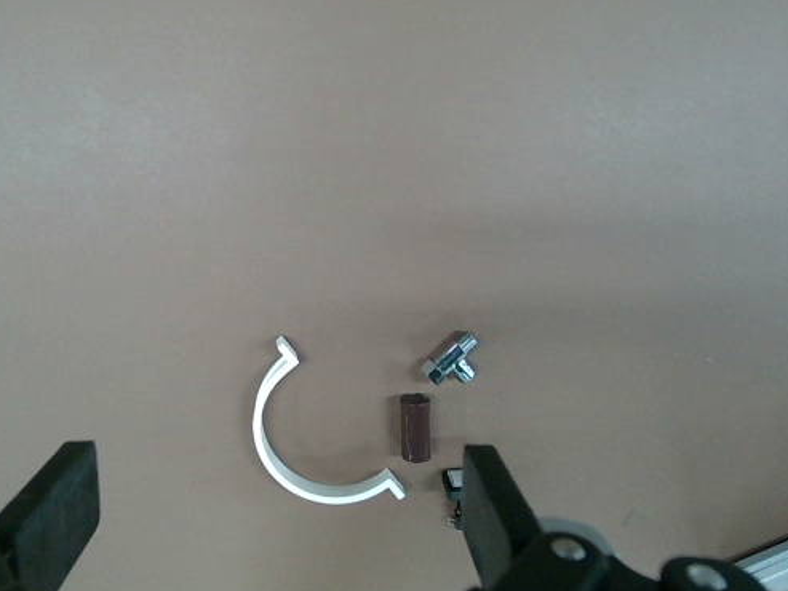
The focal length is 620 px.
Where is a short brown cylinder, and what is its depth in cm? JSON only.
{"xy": [414, 404], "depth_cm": 59.5}
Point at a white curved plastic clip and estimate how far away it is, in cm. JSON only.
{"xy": [318, 492], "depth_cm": 61.5}
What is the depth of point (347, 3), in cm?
57.6
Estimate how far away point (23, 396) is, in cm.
61.0
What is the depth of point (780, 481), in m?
0.644
